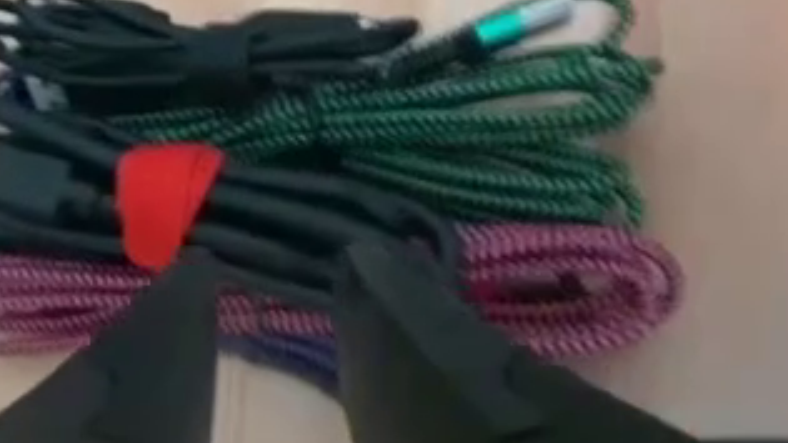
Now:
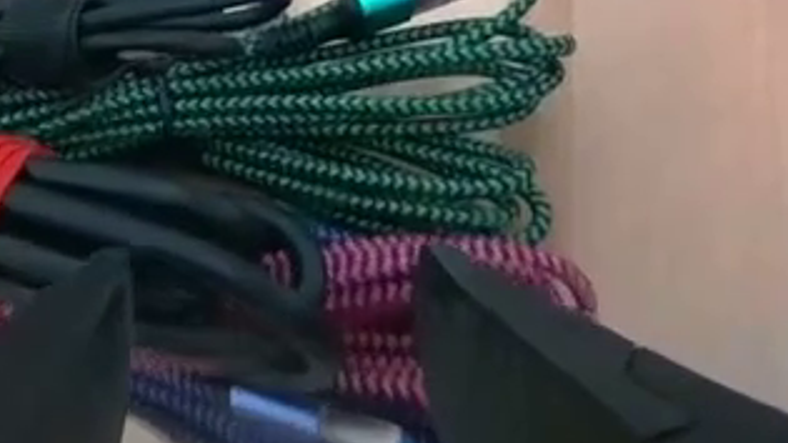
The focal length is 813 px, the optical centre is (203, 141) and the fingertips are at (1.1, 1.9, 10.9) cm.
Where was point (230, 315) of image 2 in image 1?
[390, 285]
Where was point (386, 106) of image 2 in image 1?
[501, 119]
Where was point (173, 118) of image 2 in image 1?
[322, 130]
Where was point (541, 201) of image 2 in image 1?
[635, 197]
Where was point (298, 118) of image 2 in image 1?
[427, 130]
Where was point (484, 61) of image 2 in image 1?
[584, 80]
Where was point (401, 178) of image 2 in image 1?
[514, 179]
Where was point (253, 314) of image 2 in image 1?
[408, 284]
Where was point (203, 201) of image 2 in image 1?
[362, 196]
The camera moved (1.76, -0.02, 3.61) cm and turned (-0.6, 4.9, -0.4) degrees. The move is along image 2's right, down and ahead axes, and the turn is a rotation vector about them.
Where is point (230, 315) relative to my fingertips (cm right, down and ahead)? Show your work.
Match in image 1: (390, 285)
Lens distortion: small
Without the rotation = (390, 285) rotated by (0.6, -4.9, 0.4) degrees = (317, 275)
Disparity in x = 317 - 230 = 87 px
Pixels from centre = 317 - 203 = 114 px
Depth = (focal length · move right - pixels from centre · move ahead) / disparity = (813 · 1.76 - 114 · 3.61) / 87 = (1430.88 - 411.54) / 87 = 1019.34 / 87 = 11.7 cm
Right of the camera = (x - centre x) · depth / focal length = (230 - 203) · 11.7 / 813 = 0.4 cm
Down from the camera = (y - centre y) · depth / focal length = (315 - 141) · 11.7 / 813 = 2.5 cm
Offset = (right, down, depth) - fingertips = (0.4, 2.5, 11.7) - (1.1, 1.9, 10.9) = (-0.7, 0.6, 0.8) cm
Between the fingers? maybe
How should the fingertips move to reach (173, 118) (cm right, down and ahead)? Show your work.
Match in image 1: (322, 130)
Lens distortion: small
Without the rotation = (322, 130) rotated by (0.6, -4.9, 0.4) degrees = (252, 122)
Disparity in x = 252 - 173 = 79 px
Pixels from centre = 252 - 203 = 49 px
Depth = (focal length · move right - pixels from centre · move ahead) / disparity = (813 · 1.76 - 49 · 3.61) / 79 = (1430.88 - 176.89) / 79 = 1253.99 / 79 = 15.9 cm
Right of the camera = (x - centre x) · depth / focal length = (173 - 203) · 15.9 / 813 = -0.6 cm
Down from the camera = (y - centre y) · depth / focal length = (118 - 141) · 15.9 / 813 = -0.4 cm
Offset = (right, down, depth) - fingertips = (-0.6, -0.4, 15.9) - (1.1, 1.9, 10.9) = (-1.7, -2.3, 5.0) cm
Between the fingers? no
